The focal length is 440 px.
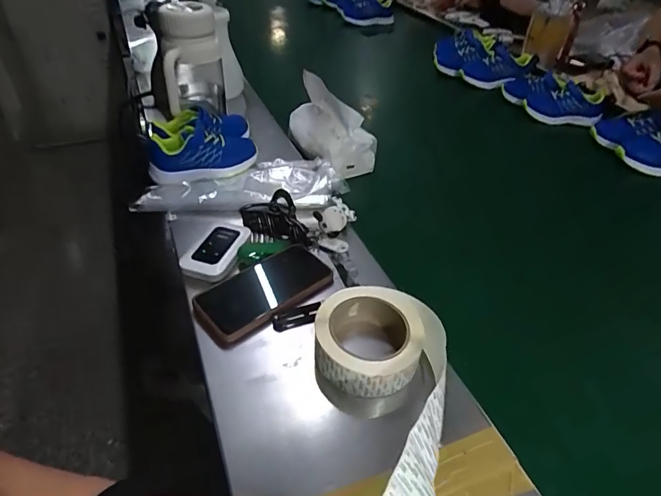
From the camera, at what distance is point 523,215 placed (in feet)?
3.373

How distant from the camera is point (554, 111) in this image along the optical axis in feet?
3.287

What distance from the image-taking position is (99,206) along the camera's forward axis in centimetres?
181.7

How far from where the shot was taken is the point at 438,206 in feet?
3.472

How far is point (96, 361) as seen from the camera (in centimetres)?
179.8

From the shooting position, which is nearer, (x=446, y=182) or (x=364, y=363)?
(x=364, y=363)

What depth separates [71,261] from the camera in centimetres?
181.0

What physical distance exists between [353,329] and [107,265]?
1637 millimetres

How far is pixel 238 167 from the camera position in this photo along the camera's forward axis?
0.724m

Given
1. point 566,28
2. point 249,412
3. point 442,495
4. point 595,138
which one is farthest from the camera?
point 566,28

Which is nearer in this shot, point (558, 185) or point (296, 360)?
point (296, 360)

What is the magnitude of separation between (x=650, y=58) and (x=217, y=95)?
909 millimetres

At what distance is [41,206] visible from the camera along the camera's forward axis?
1807 mm

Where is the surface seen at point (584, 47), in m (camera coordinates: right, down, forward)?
(0.821, -0.650, 1.431)

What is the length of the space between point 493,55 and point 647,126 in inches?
17.50

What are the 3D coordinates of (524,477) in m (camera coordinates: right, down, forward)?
(0.168, 0.199, 0.384)

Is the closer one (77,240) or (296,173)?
(296,173)

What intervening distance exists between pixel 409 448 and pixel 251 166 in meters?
0.550

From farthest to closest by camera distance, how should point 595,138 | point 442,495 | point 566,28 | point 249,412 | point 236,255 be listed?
point 566,28, point 595,138, point 236,255, point 249,412, point 442,495

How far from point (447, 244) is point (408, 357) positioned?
686mm

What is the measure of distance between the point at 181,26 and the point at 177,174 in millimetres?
263

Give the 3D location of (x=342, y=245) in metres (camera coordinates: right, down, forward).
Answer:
(0.016, -0.004, 0.595)

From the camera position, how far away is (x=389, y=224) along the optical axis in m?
1.045
